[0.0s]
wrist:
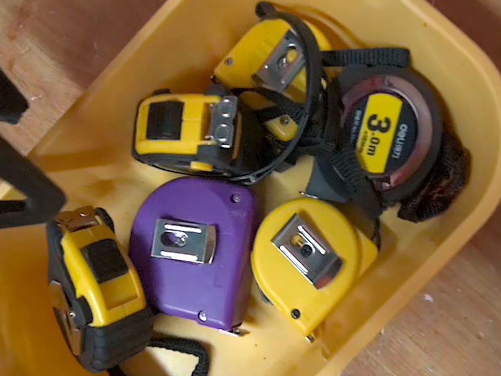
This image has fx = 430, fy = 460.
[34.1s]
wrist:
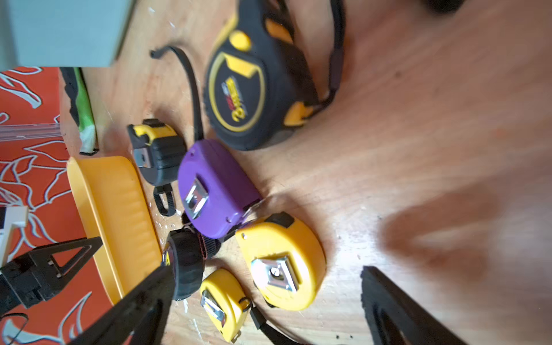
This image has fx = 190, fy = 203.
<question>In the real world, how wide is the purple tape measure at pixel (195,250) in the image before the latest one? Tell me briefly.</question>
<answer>I'd estimate 65 millimetres.</answer>
